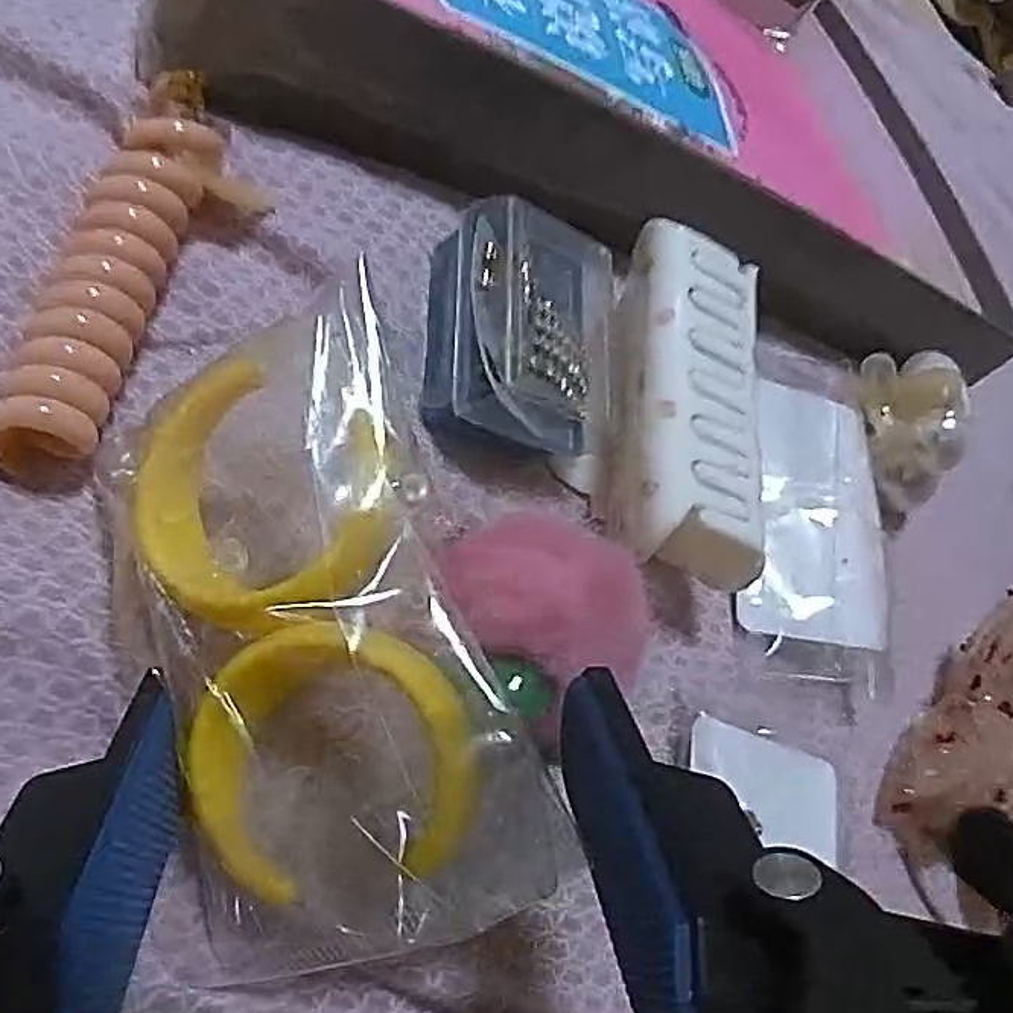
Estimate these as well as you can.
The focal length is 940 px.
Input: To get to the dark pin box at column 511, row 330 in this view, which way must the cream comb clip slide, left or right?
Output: Left
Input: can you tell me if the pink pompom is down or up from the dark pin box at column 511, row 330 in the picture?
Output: Down
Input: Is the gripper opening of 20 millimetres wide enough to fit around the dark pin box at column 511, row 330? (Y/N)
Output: N
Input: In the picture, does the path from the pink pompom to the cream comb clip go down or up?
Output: Up
